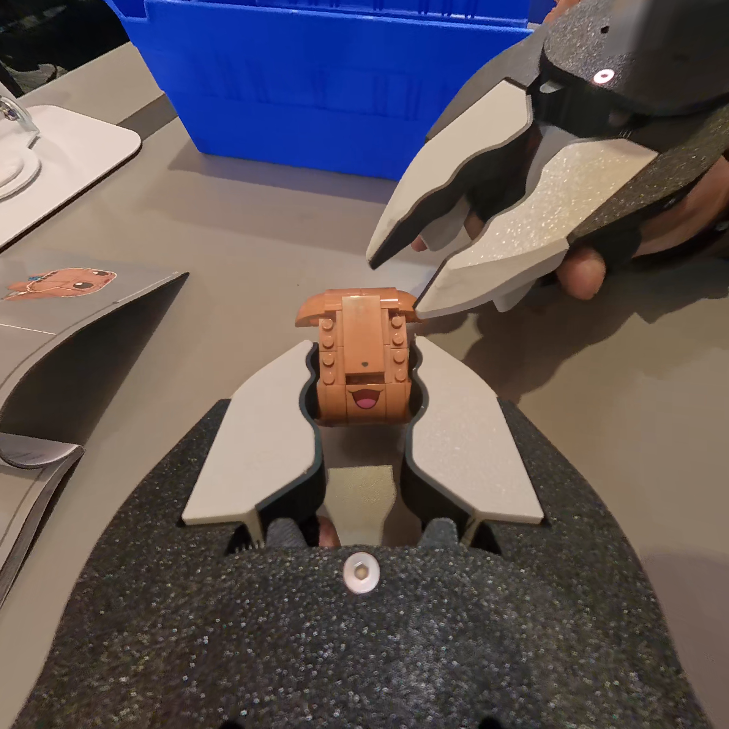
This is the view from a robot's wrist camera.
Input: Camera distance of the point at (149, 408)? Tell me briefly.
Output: Around 18.2 cm.
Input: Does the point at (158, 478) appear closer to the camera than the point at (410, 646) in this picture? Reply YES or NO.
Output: NO
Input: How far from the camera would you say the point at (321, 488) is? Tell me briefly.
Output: 7.7 cm.
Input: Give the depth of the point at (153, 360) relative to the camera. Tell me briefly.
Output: It's about 19.6 cm away.
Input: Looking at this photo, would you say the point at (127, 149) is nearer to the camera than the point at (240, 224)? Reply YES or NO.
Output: NO
